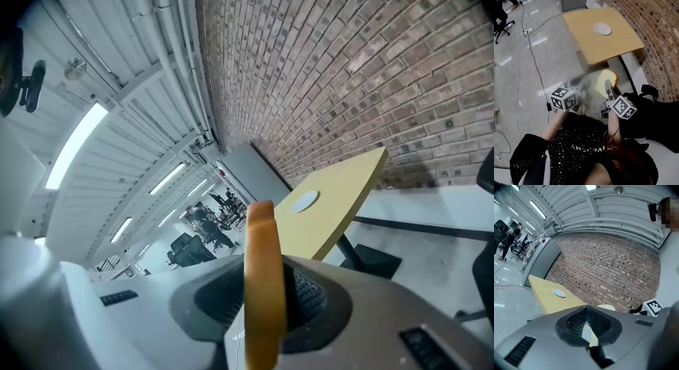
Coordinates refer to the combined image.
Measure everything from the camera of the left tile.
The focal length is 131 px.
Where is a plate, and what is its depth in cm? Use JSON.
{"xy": [304, 202], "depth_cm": 60.8}
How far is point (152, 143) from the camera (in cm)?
227.2
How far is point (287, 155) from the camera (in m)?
1.490
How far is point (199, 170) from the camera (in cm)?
487.5
